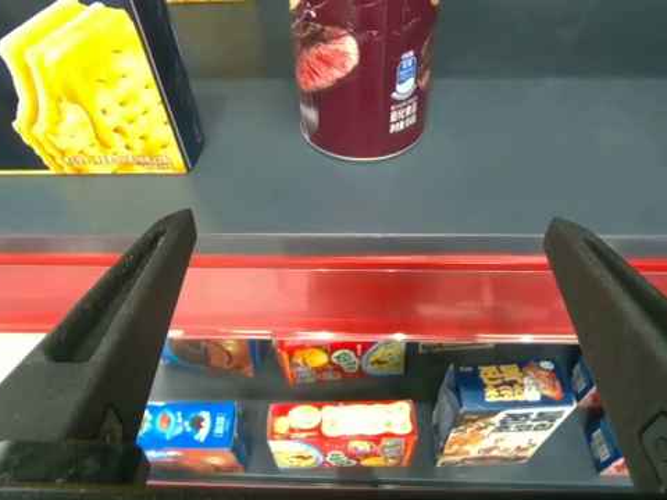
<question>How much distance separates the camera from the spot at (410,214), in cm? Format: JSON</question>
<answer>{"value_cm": 20.9}</answer>
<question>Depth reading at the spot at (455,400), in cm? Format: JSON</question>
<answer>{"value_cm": 41.8}</answer>
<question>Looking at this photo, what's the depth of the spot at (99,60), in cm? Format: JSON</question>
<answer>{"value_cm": 19.2}</answer>
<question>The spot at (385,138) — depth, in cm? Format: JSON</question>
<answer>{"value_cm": 22.4}</answer>
